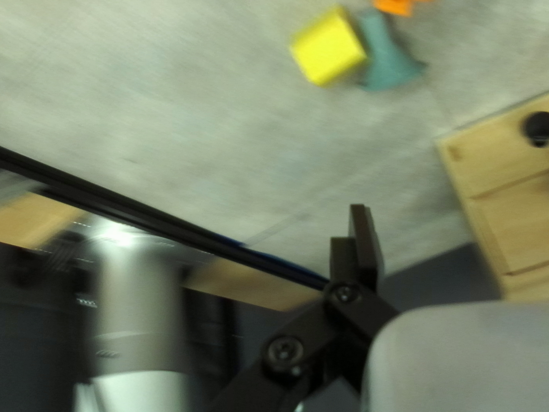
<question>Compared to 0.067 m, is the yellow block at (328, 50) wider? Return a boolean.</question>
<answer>False</answer>
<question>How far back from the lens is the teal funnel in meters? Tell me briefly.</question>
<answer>That's 0.288 m.</answer>
